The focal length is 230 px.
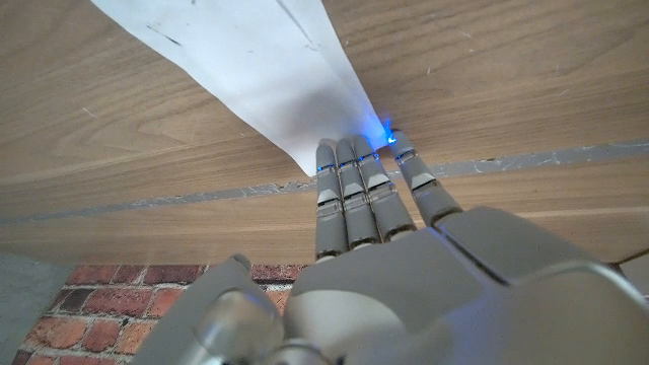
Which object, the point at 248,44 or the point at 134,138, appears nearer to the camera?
the point at 248,44

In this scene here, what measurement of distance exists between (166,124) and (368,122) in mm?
164

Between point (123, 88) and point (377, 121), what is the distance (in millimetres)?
185

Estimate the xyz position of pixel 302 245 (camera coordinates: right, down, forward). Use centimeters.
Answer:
(-2.8, 8.9, 38.3)

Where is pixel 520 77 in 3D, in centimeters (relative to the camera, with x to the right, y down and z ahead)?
(11.9, -6.0, 13.4)

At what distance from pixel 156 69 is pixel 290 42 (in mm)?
94

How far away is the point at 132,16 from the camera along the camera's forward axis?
0.12m

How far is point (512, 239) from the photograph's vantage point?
6.1 centimetres

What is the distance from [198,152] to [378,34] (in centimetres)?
17.8

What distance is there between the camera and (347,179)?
136mm

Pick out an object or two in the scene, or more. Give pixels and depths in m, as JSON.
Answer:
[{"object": "receipt paper", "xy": [244, 71], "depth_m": 0.144}]

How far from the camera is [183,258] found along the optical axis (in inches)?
19.93

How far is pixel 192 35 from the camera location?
130 mm

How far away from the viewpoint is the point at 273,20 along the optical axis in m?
0.12

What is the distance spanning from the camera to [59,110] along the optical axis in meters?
0.18

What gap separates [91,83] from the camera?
0.16 meters

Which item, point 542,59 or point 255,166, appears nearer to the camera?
point 542,59

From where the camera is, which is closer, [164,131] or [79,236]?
[164,131]
